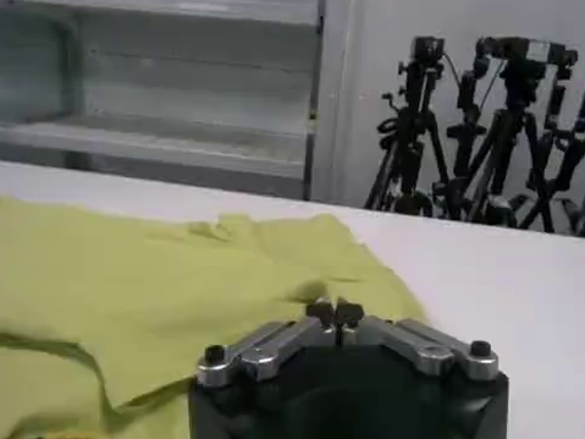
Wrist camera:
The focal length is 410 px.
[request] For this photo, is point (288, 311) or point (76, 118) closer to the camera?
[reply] point (288, 311)
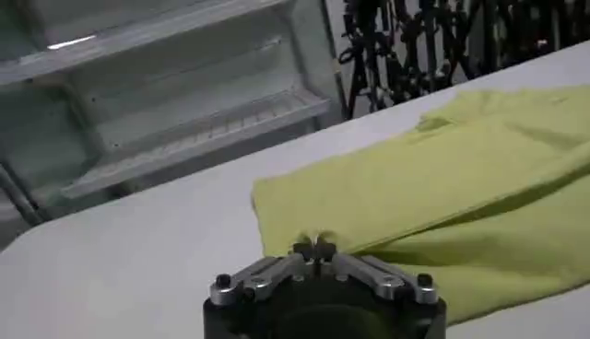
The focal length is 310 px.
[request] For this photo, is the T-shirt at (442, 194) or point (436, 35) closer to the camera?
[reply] the T-shirt at (442, 194)
